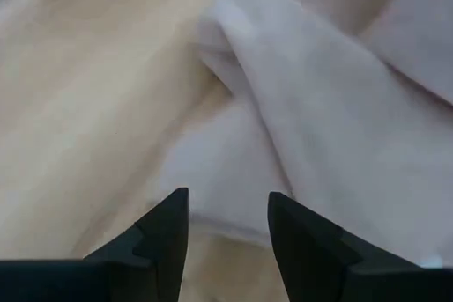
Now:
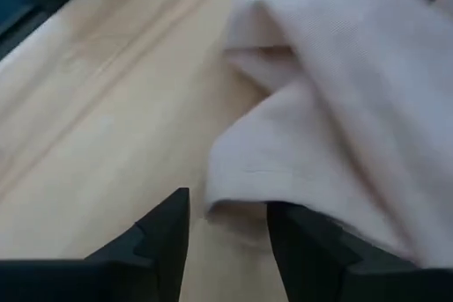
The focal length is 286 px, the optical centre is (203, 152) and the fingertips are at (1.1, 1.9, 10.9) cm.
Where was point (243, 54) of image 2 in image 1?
[207, 53]
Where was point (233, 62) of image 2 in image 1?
[200, 57]
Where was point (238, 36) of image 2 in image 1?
[204, 37]
